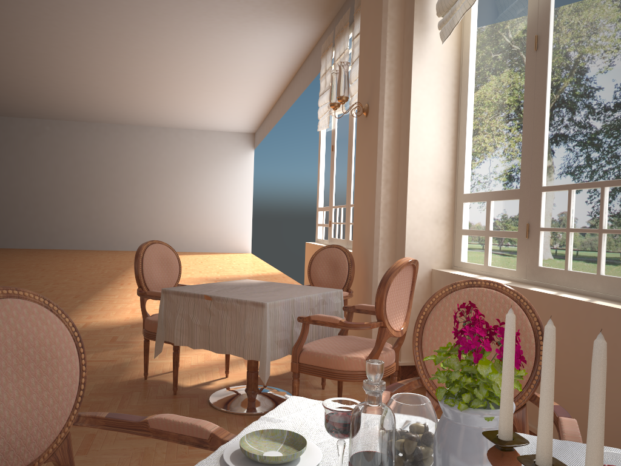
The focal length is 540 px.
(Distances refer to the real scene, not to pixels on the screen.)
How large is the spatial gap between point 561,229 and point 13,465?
243 centimetres

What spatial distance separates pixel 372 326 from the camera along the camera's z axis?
261 centimetres

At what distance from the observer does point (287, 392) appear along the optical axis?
338 cm

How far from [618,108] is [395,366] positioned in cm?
161

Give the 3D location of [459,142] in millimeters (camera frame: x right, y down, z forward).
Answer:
(1015, -663, 3668)

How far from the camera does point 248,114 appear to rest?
584 inches

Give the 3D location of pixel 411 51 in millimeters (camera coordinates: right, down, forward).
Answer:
(681, -1270, 3628)

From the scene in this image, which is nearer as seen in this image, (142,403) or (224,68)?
(142,403)

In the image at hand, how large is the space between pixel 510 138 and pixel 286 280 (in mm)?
7318

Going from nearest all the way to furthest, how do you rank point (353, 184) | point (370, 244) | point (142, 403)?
point (142, 403) < point (370, 244) < point (353, 184)

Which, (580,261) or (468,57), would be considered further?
(468,57)

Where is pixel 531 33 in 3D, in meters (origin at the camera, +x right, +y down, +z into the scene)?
(1.19, -1.11, 2.90)

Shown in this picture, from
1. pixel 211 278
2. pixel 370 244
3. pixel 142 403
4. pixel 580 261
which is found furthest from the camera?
pixel 211 278

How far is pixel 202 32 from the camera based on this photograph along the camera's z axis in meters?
8.40

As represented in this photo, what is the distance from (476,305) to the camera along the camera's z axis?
1614 millimetres

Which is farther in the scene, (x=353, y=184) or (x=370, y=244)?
(x=353, y=184)

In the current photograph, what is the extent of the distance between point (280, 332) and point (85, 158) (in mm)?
15927

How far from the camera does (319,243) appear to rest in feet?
25.4

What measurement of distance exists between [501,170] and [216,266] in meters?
9.93

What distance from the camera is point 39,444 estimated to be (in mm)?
1157

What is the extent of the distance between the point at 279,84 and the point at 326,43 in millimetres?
4108

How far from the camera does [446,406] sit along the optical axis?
0.72m

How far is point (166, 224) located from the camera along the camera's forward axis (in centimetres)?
1743
